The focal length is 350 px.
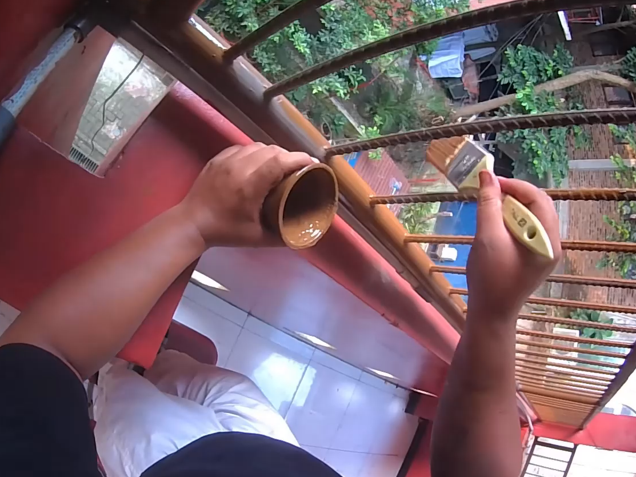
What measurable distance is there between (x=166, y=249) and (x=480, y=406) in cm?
33.0

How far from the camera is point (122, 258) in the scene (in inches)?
11.15

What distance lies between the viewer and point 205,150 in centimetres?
39.7

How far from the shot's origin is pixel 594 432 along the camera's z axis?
1.957 m

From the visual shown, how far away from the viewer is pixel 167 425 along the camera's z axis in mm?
467

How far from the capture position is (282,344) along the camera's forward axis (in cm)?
205.7

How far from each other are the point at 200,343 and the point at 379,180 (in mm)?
6234

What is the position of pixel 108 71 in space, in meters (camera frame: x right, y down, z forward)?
(-3.082, -2.531, 4.125)

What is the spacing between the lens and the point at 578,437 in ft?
6.497

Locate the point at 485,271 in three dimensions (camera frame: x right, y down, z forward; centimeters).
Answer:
(13.3, 2.5, 25.5)

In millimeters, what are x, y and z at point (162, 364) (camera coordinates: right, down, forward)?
(-476, 383, 957)

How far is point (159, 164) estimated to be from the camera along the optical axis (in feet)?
1.183

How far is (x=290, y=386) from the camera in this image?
2196 millimetres

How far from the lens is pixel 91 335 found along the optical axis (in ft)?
0.782

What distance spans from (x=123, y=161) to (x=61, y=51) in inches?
5.58
